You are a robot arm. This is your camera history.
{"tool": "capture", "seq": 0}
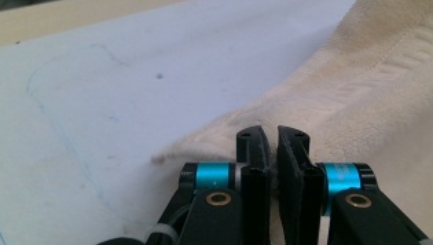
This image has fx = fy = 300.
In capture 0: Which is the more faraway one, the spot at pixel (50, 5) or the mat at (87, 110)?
the spot at pixel (50, 5)
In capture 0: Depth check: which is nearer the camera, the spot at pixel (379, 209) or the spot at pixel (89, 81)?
the spot at pixel (379, 209)
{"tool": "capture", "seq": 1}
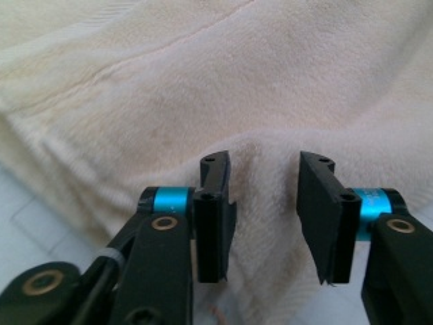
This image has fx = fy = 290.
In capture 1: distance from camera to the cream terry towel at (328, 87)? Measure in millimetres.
168 mm
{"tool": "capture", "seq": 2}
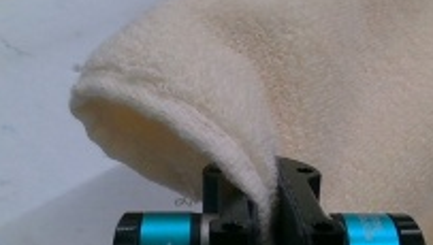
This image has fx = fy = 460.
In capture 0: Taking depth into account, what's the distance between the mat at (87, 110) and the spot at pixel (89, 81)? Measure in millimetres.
31 mm
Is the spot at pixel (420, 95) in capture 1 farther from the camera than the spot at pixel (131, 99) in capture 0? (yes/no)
no
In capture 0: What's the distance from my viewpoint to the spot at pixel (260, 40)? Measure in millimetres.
325 mm
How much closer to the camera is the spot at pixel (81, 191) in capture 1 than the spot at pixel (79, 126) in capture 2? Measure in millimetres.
127 mm
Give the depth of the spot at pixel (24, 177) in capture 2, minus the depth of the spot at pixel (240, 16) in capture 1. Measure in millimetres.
37 mm
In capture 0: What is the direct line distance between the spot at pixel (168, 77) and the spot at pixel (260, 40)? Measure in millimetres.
117 mm
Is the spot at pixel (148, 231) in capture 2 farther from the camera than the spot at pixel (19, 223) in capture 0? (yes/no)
no
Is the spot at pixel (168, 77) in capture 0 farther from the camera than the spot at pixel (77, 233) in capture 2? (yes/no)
yes
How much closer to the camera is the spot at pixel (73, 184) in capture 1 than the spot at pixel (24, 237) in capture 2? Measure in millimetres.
76 mm
